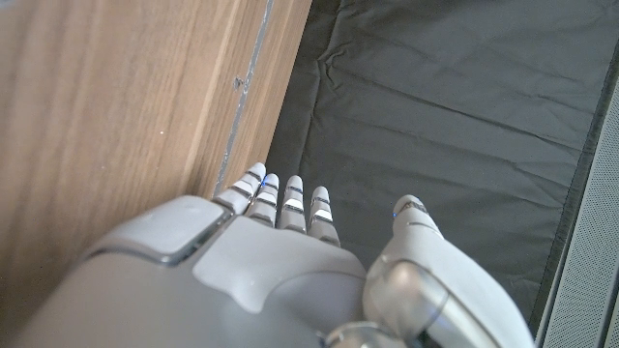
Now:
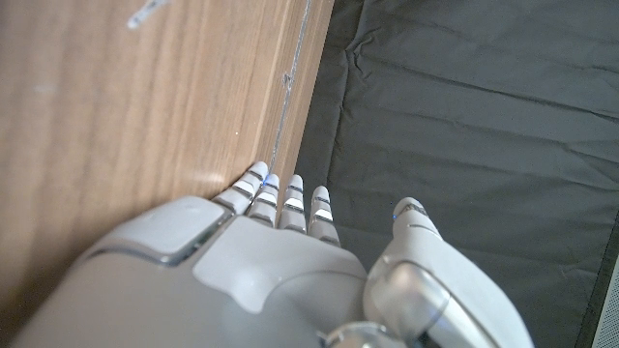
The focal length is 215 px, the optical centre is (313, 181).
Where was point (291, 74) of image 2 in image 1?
[246, 79]
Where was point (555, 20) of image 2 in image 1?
[508, 51]
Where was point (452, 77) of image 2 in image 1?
[416, 95]
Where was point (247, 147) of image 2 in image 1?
[180, 147]
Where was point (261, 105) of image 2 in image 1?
[201, 107]
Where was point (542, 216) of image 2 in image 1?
[494, 229]
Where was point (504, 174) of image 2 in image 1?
[461, 188]
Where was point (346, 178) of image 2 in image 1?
[314, 184]
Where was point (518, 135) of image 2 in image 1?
[475, 153]
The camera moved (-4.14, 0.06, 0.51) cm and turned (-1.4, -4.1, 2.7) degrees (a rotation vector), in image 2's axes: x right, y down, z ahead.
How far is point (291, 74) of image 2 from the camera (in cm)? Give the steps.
Same point in image 1: (246, 79)
Lens distortion: small, but non-square pixels can throw off triangulation
Depth: about 26.6 cm
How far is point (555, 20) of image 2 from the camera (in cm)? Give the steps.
Same point in image 1: (508, 51)
Lens distortion: small, but non-square pixels can throw off triangulation
Depth: about 49.9 cm
